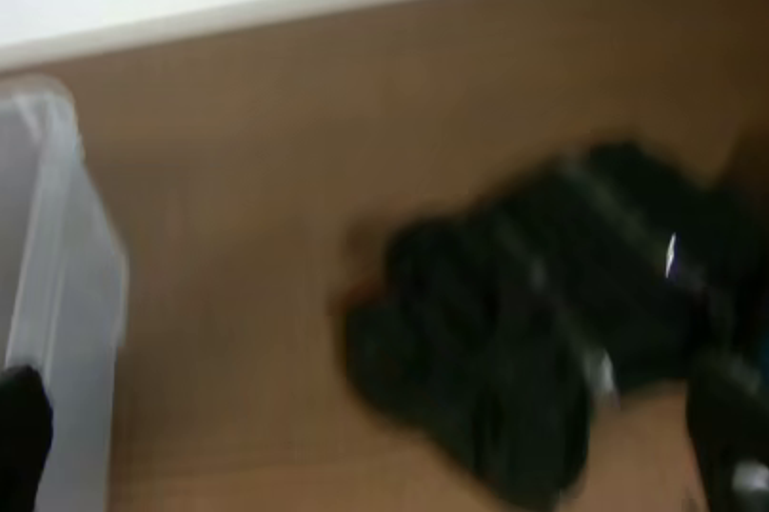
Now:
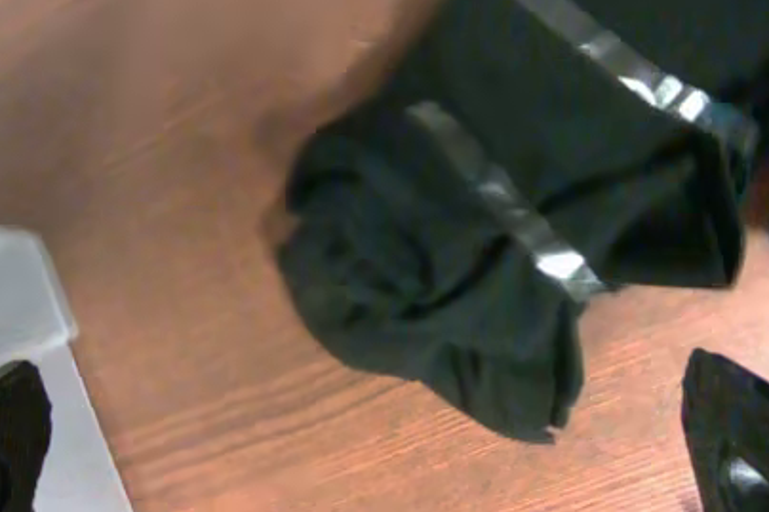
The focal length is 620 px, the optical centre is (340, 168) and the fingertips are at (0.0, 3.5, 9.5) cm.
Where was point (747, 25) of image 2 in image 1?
[733, 236]
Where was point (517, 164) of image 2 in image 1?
[564, 280]
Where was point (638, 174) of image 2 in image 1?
[648, 316]
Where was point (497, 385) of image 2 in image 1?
[515, 447]
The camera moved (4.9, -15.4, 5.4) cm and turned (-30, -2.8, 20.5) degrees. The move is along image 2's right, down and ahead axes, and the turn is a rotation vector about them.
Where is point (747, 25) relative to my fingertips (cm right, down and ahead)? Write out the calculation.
Match in image 1: (733, 236)
Lens distortion: small
Without the rotation = (733, 236) rotated by (30, 2.8, -20.5) degrees = (777, -288)
Parallax in y = -288 − 25 = -313 px
Pixels from centre = -288 − 168 = -456 px
Depth = (focal length × move down − pixels from centre × move ahead) / parallax = (620 × (-15.4) − (-456) × 5.4) / (-313) = (-9548 − (-2462.4)) / (-313) = -7085.6 / (-313) = 22.6 cm
Right of the camera ≈ 15.0 cm
Down from the camera ≈ -5.3 cm
Offset = (right, down, depth) − fingertips = (15.0, -5.3, 22.6) − (0.0, 3.5, 9.5) = (15.0, -8.8, 13.1) cm
Between the fingers? no
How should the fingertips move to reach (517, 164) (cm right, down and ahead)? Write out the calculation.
Match in image 1: (564, 280)
Lens distortion: small
Without the rotation = (564, 280) rotated by (30, 2.8, -20.5) degrees = (584, -153)
Parallax in y = -153 − 164 = -317 px
Pixels from centre = -153 − 168 = -321 px
Depth = (focal length × move down − pixels from centre × move ahead) / parallax = (620 × (-15.4) − (-321) × 5.4) / (-317) = (-9548 − (-1733.4)) / (-317) = -7814.6 / (-317) = 24.7 cm
Right of the camera = (x − centre x) × depth / focal length = (517 − 340) × 24.7 / 620 = 7.1 cm
Down from the camera = (y − centre y) × depth / focal length = (164 − 168) × 24.7 / 620 = -0.2 cm
Offset = (right, down, depth) − fingertips = (7.1, -0.2, 24.7) − (0.0, 3.5, 9.5) = (7.1, -3.7, 15.2) cm
Between the fingers? no
